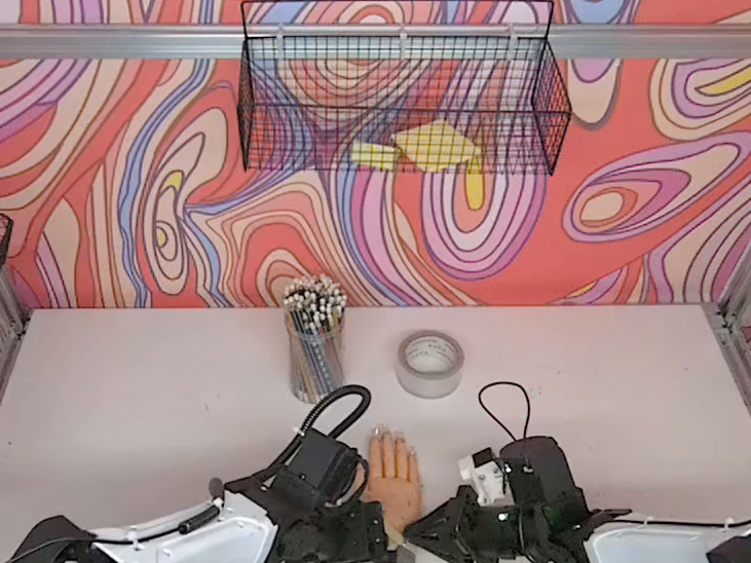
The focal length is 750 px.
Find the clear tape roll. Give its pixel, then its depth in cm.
(427, 363), 115.1 cm
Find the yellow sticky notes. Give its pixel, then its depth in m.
(438, 147), 0.933 m
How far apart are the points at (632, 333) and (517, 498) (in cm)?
55.4
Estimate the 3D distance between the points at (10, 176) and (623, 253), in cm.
92.9
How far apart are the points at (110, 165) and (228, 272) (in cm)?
24.2
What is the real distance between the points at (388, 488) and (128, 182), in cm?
57.4
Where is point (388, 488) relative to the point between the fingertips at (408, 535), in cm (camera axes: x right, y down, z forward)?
-1.9, -4.7, 7.5
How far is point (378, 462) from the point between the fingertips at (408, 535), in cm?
13.8
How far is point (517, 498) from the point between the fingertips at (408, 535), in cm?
17.6
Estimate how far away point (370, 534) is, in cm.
84.1
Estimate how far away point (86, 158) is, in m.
1.055
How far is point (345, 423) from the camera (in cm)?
83.7
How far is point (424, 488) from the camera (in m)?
1.021
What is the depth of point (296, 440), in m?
0.758
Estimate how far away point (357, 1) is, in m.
0.908
